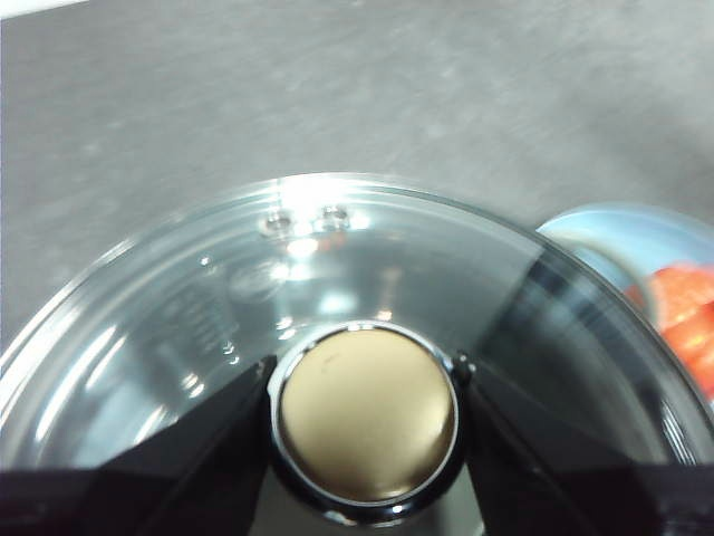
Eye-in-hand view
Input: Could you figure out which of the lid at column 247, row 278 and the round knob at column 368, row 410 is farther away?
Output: the lid
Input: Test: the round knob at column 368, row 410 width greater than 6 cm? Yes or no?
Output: no
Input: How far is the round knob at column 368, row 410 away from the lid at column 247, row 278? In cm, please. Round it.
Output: about 14 cm
